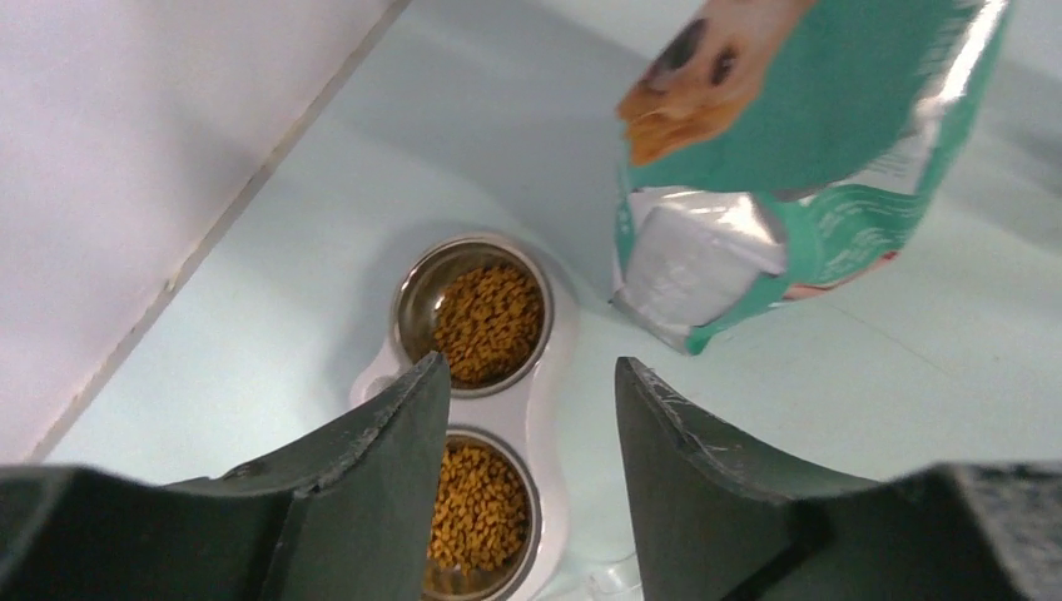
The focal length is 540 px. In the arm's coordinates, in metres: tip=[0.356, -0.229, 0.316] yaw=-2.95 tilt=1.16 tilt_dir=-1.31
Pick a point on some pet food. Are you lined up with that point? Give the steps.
Pet food: at (798, 112)
Spot straight below the gripper: (591, 423)
Error right in the image ≈ 0.096 m
Error up in the image ≈ 0.097 m
Image right, in the arm's axes = (cos(yaw), sin(yaw)) = (cos(-2.95), sin(-2.95)) = (-0.982, -0.190)
Image up, in the arm's axes = (-sin(yaw), cos(yaw)) = (0.190, -0.982)
Move = error right × image right + error up × image up = 0.096 × (-0.982, -0.190) + 0.097 × (0.190, -0.982) = (-0.076, -0.113) m
New position = tip + move = (0.356, -0.229) + (-0.076, -0.113) = (0.280, -0.342) m
Distance to move = √((-0.076)² + (-0.113)²) = 0.136 m
Lined up (within 0.02 m)? 0.136 ≥ 0.02, so no
